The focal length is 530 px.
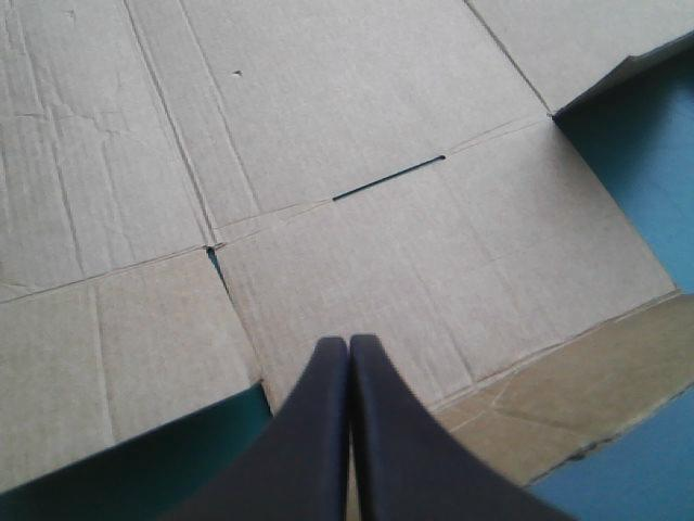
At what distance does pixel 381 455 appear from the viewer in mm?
72

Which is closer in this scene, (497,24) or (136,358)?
(136,358)

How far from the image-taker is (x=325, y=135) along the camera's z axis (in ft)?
0.873

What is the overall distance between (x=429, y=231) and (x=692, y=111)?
147 millimetres

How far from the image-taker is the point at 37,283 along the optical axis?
23.3 centimetres

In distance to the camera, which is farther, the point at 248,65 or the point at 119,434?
the point at 248,65

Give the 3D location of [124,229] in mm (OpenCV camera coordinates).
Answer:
(-99, -2, 243)

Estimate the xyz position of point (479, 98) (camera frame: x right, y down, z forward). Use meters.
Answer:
(0.070, -0.069, 0.274)

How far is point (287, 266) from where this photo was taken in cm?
23.6

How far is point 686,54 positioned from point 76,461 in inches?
13.40

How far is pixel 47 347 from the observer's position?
221 mm

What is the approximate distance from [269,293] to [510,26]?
0.642 ft

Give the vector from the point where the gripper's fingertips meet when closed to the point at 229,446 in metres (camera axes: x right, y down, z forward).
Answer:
(-0.044, 0.049, 0.084)

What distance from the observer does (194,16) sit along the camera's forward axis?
0.300 metres

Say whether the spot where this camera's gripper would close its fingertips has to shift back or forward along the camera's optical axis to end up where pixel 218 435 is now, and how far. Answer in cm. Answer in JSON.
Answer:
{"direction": "forward", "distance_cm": 8.6}

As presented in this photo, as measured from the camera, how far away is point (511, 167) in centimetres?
25.6

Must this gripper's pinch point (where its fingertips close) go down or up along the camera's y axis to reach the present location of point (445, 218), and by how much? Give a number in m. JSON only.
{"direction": "up", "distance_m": 0.038}

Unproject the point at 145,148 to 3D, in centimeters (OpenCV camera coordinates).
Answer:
(-9.6, -4.2, 26.2)

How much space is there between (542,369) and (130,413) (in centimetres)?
15.9

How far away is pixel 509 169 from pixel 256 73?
0.139 meters

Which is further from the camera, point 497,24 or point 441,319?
point 497,24

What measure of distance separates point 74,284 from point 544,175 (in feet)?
0.713

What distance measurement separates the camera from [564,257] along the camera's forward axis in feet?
0.773

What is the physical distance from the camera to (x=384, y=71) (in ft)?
0.928

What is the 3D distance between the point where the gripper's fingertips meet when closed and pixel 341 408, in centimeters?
3.2
